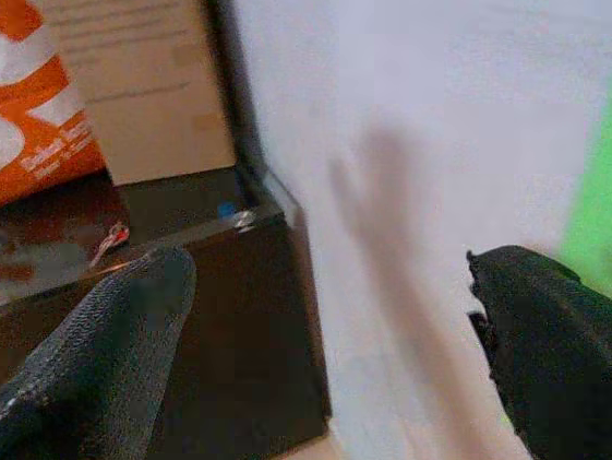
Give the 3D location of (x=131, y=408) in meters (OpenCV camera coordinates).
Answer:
(-0.028, 0.028, 0.070)

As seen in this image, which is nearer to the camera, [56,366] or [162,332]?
[56,366]

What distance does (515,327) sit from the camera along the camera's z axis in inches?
3.37

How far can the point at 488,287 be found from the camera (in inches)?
3.56

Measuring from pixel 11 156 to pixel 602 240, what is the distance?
693mm

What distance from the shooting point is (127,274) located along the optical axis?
7.9cm

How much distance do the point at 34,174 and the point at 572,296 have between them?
71.0 cm

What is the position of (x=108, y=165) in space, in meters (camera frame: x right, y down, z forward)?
(-0.284, -0.093, 0.631)

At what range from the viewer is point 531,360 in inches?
3.21

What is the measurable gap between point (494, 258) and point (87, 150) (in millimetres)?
657

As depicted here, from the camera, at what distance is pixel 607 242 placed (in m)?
0.124

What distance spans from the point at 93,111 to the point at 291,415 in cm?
59.9

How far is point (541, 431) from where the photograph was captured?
75 mm

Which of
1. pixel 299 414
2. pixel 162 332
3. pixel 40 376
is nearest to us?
pixel 40 376

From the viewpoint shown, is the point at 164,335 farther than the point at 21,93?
No

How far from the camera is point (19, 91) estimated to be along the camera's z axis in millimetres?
553

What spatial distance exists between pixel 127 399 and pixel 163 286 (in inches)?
0.82

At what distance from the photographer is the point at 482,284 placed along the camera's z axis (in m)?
0.095

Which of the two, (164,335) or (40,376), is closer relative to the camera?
(40,376)

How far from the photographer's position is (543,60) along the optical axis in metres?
0.130

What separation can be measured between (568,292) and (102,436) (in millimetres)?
77

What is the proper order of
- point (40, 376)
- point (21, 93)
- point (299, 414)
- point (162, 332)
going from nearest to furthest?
point (40, 376)
point (162, 332)
point (21, 93)
point (299, 414)

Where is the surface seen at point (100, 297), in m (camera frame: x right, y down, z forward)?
(-0.034, 0.011, 0.072)
